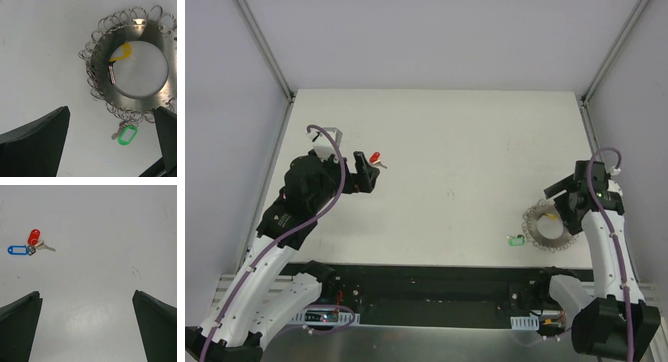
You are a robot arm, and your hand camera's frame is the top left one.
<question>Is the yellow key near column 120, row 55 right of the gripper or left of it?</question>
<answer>The answer is right.</answer>
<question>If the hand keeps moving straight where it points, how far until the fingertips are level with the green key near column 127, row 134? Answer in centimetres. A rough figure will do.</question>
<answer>Approx. 4 cm.</answer>
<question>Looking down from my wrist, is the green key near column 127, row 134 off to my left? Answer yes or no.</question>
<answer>No.</answer>
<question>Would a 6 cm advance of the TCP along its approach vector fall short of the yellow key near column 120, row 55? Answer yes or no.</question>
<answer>Yes.</answer>
